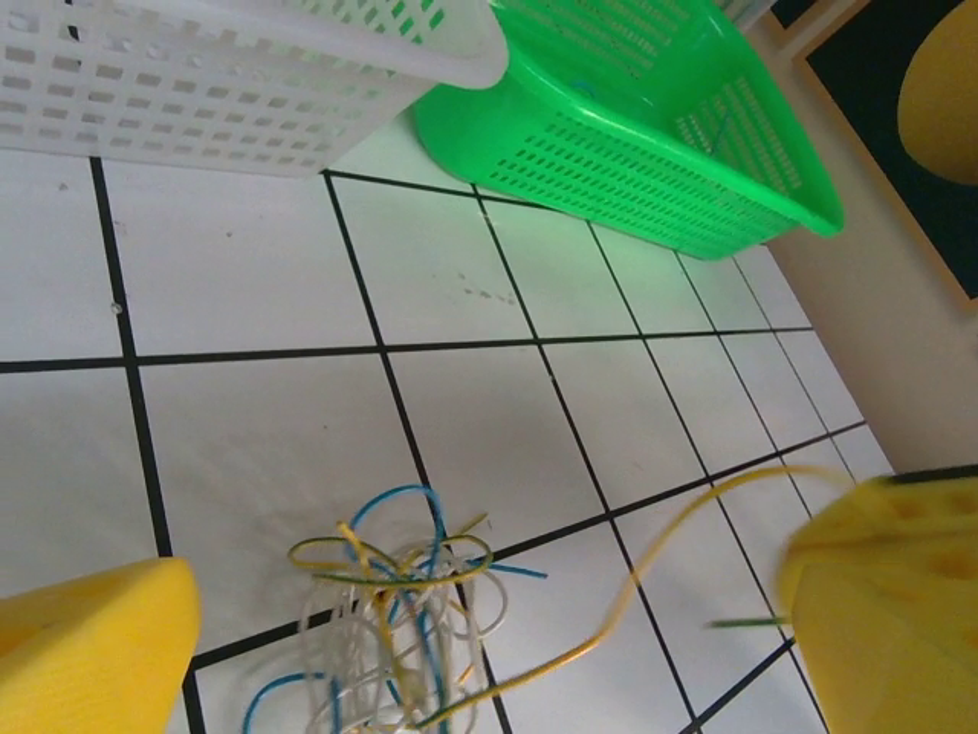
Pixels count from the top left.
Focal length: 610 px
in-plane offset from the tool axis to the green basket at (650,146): right: 0.082 m; up: 0.038 m
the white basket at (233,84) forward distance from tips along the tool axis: 0.149 m
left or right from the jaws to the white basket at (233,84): left
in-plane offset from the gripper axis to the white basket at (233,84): left: 0.086 m; up: 0.069 m
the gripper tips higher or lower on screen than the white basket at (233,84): lower
